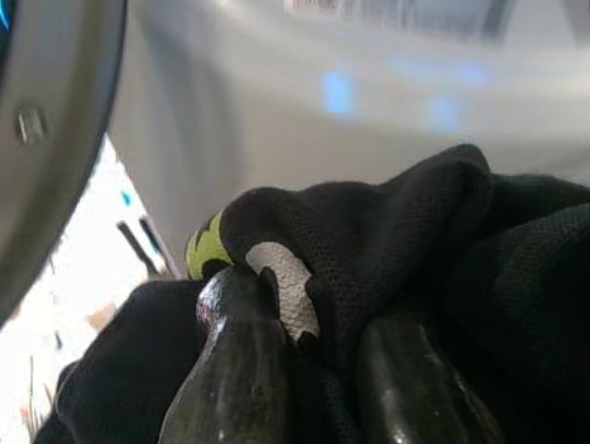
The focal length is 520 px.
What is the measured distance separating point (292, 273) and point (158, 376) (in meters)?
0.031

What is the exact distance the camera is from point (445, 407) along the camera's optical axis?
65mm

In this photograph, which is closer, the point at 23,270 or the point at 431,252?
the point at 431,252

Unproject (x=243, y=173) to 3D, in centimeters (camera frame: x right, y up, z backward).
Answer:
(-2.4, 2.2, -23.9)

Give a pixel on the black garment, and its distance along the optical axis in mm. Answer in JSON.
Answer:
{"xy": [509, 280], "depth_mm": 81}

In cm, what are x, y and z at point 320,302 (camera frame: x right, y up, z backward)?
(0.4, -1.3, -8.2)

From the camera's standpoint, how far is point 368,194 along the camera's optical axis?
0.102m

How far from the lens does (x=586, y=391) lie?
0.249ft

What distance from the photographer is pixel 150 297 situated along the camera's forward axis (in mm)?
110

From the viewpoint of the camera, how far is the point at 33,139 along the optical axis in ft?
0.546

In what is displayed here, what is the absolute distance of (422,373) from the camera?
0.229 ft

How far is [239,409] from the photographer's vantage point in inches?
2.43

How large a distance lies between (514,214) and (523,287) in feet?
0.078

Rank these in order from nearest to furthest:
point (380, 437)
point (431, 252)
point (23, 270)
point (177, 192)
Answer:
point (380, 437), point (431, 252), point (23, 270), point (177, 192)

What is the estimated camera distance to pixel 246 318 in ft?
0.258

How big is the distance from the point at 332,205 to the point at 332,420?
0.130 feet

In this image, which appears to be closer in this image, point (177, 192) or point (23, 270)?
point (23, 270)
